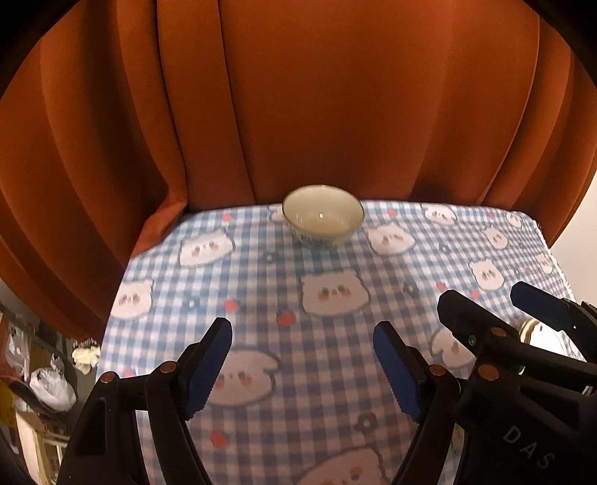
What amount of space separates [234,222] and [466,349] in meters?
0.44

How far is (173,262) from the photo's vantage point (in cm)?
34.2

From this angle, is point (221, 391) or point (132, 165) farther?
point (132, 165)

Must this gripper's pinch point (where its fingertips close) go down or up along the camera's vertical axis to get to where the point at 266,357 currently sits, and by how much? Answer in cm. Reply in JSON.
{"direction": "down", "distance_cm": 8.2}

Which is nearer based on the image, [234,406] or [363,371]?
[234,406]

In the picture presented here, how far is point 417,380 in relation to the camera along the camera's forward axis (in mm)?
67

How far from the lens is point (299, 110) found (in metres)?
0.29

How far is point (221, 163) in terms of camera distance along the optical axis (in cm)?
33.4

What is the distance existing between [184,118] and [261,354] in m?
0.34

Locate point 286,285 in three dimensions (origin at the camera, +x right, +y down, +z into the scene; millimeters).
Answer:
(-20, 36, 322)

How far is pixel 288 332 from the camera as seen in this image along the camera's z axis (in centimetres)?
27.7

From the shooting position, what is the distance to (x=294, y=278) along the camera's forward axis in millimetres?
330

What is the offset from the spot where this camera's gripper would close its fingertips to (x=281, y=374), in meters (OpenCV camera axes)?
(-0.022, 0.098, 0.113)

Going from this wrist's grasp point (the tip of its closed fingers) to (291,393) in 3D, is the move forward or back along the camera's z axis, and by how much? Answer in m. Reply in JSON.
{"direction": "forward", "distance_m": 0.098}

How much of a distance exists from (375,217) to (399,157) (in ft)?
0.42

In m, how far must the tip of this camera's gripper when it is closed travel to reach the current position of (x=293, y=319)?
0.17

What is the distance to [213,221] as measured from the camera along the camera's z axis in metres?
0.41

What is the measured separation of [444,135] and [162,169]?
0.49 meters

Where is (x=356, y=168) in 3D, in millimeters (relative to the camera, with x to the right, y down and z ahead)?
(102, -168, 390)

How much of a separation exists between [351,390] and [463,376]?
0.17 m

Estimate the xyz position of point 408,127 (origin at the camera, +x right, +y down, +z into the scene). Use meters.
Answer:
(0.185, -0.227, 0.314)

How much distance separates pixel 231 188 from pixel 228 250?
11.6 centimetres

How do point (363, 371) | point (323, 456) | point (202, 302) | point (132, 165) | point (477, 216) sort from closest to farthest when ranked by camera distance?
point (323, 456), point (363, 371), point (202, 302), point (132, 165), point (477, 216)

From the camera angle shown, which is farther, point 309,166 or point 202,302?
point 309,166

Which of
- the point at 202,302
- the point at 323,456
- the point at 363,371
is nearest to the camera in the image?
the point at 323,456

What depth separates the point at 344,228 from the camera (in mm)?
358

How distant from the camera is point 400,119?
303 millimetres
